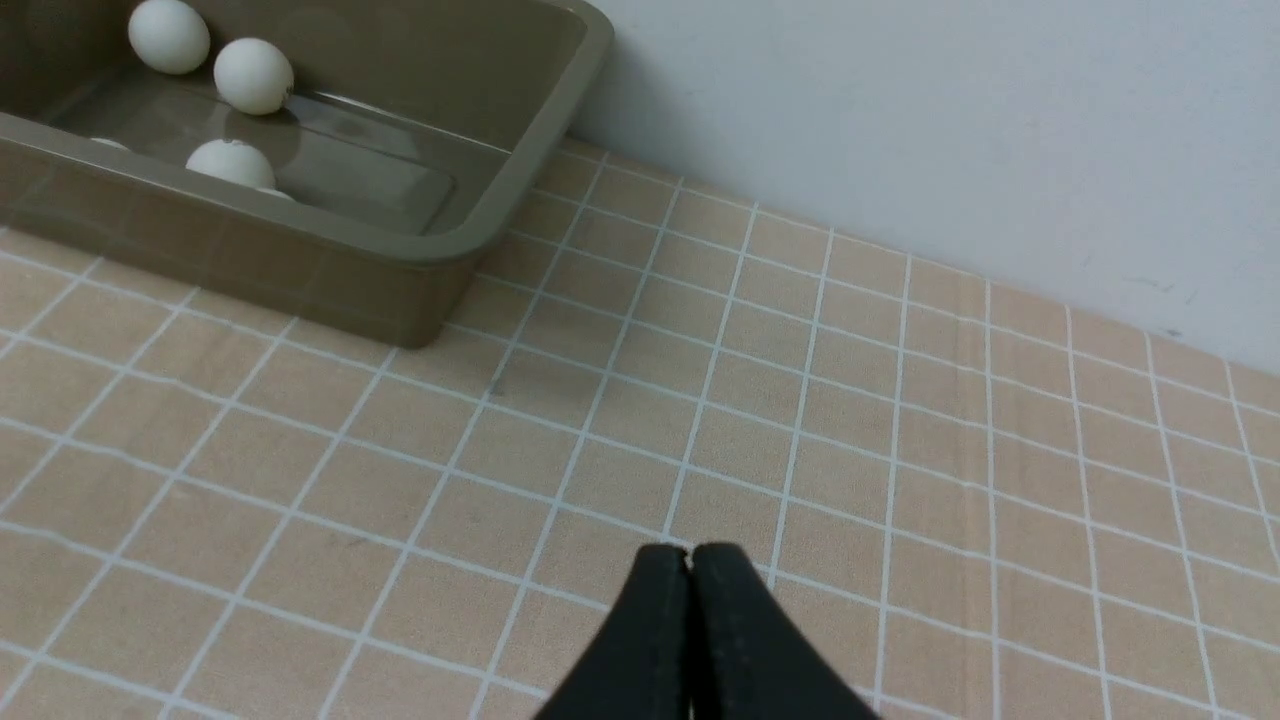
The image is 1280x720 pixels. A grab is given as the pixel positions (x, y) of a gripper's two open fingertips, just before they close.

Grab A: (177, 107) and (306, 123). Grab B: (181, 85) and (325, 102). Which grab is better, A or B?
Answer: B

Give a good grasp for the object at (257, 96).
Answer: [[191, 84], [315, 103]]

